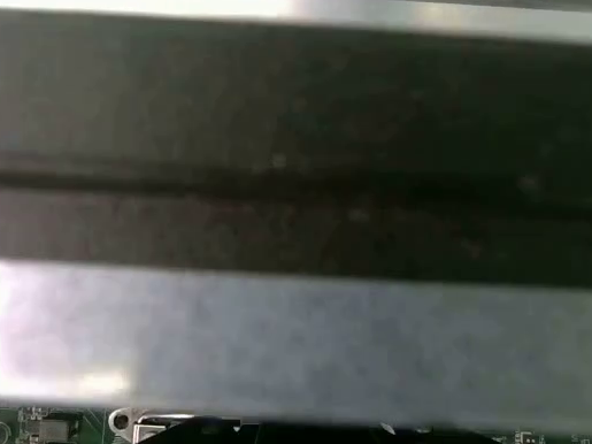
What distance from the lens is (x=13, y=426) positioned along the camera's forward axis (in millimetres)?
160

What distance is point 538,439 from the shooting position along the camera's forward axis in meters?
0.171

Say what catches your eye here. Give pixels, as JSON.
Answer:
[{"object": "case wall", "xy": [277, 135]}]

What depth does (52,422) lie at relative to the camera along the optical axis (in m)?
0.158

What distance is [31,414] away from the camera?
6.29 inches

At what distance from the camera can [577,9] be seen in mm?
209
